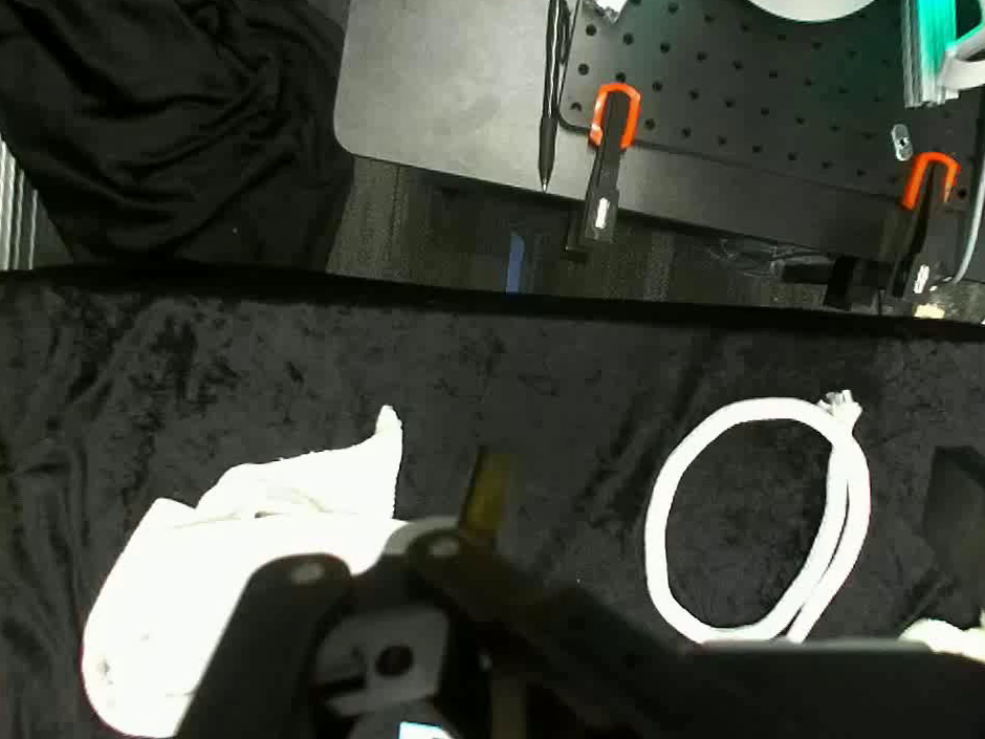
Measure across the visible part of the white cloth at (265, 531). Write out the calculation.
Actual size ~ 25.7 cm
Endpoints: (85, 685), (397, 419)
Size in the image = sqrt((397 - 85)**2 + (685 - 419)**2) = 410 px
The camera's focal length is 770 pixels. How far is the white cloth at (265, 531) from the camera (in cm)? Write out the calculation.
Distance = focal length * actual size / size in the image = 770 * 25.7 / 410 = 48.3 cm
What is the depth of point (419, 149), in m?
0.510
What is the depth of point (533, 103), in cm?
51.2
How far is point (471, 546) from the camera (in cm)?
11.6
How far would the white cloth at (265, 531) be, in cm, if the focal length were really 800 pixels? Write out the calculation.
Distance = focal length * actual size / size in the image = 800 * 25.7 / 410 = 50.1 cm
